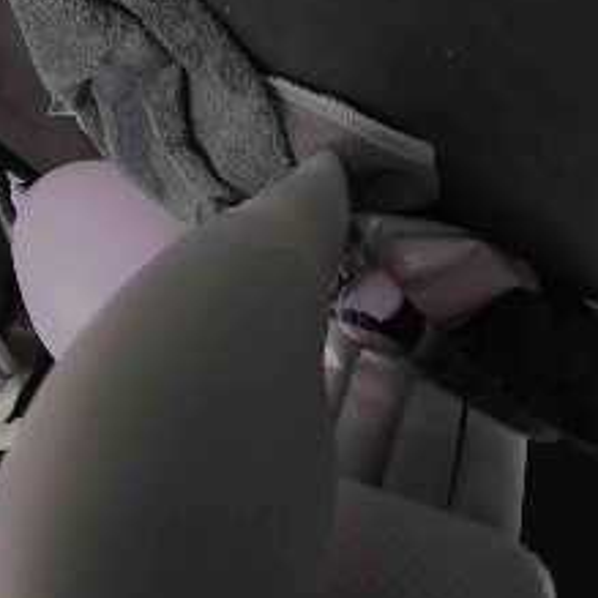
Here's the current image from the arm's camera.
Between the spot at (400, 28) and the spot at (285, 50), which is nearer the lens?
That's the spot at (400, 28).
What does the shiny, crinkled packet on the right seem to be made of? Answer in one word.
plastic
Can you tell how far the grey towel at pixel (154, 66) is from the camera?
Around 0.124 meters.
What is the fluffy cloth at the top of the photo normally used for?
drying or wiping things
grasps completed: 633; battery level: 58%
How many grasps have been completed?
633 grasps
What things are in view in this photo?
a towel, a balloon-like purple object, a shiny packet, a large smooth grey shape
